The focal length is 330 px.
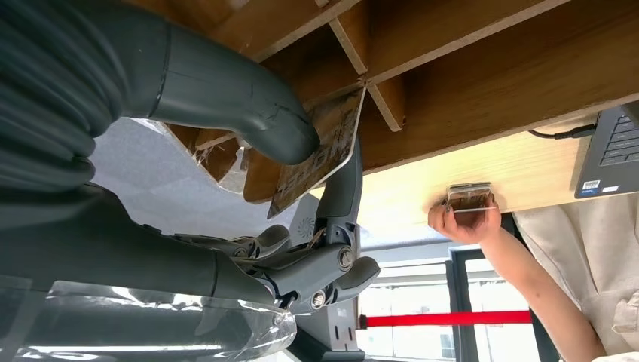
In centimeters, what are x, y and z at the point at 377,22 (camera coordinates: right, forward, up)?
(1.9, 10.4, 5.2)

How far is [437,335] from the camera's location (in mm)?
3376

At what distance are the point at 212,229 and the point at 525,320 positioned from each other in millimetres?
2703

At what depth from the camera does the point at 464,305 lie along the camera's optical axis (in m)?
3.274

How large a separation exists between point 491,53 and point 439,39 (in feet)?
0.089

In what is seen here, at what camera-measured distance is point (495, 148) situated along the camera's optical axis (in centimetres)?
36.3

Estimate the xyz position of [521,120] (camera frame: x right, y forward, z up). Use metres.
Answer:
(0.054, 0.086, 0.017)

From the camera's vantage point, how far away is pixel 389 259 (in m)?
3.617

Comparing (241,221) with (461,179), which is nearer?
(461,179)

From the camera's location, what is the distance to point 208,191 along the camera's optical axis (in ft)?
7.799

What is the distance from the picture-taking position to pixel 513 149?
0.361 meters

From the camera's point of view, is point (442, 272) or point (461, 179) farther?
point (442, 272)

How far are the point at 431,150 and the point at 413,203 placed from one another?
43.7 cm

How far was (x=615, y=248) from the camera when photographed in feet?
1.903

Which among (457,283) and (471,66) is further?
(457,283)

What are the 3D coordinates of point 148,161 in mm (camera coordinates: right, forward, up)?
(-1040, 1978, 150)

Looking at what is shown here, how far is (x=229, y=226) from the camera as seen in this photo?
10.143ft

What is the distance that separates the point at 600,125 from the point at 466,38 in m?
0.315

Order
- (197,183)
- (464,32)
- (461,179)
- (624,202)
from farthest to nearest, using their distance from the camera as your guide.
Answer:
(197,183) > (624,202) > (461,179) > (464,32)

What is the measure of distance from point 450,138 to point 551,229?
2.500ft

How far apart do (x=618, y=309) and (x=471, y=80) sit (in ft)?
2.295

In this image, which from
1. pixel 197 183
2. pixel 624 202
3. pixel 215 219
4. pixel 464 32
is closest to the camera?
pixel 464 32

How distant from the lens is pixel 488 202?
46.6cm
